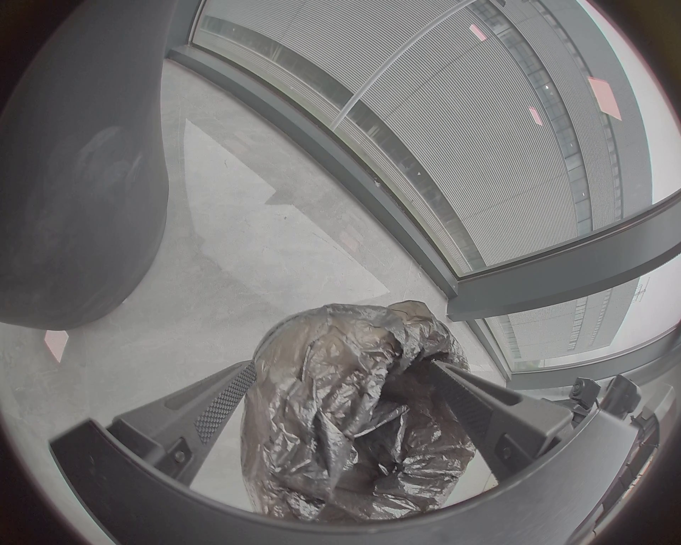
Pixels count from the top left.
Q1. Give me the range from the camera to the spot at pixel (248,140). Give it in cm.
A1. 34.2

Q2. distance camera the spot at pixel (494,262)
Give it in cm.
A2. 56.1

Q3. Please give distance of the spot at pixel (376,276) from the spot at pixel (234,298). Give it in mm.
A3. 331

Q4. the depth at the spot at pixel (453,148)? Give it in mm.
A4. 362

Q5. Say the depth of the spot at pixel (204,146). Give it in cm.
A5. 27.7

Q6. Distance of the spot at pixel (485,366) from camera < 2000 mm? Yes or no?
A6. yes

